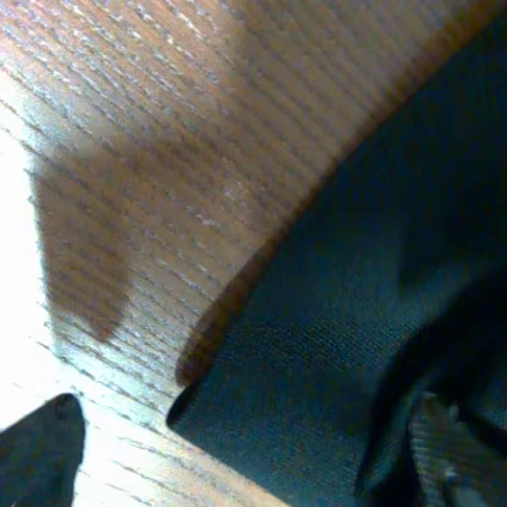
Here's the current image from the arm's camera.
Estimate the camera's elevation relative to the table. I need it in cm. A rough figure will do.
The camera is at 10 cm.
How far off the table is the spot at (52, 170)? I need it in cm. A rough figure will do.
Its height is 0 cm.
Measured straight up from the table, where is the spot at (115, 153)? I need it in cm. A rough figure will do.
Its height is 0 cm.
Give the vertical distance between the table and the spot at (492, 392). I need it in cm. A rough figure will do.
Its height is 3 cm.
